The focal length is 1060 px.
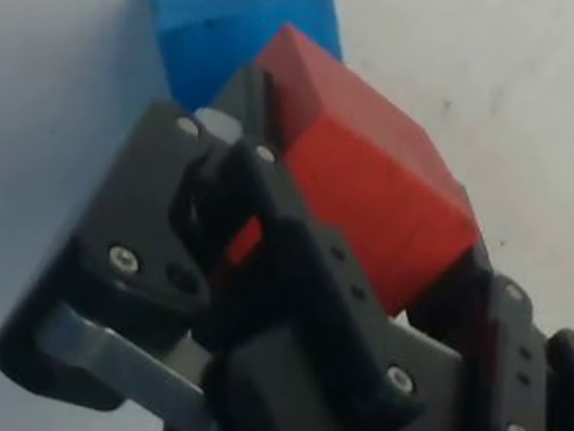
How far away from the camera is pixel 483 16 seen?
0.371m

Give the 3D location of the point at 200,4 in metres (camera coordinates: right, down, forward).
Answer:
(-0.025, -0.059, 0.306)

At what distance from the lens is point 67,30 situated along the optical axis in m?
0.345

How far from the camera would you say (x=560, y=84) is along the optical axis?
15.32 inches

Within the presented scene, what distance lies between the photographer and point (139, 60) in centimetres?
35.4

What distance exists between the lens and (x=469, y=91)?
383 millimetres

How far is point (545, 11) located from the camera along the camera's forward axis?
0.375 metres

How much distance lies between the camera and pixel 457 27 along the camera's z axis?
37.1 cm

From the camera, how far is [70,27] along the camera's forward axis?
0.345 meters

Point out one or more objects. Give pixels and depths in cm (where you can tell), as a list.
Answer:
- red cube (364, 190)
- blue cube (235, 14): 29.8 cm
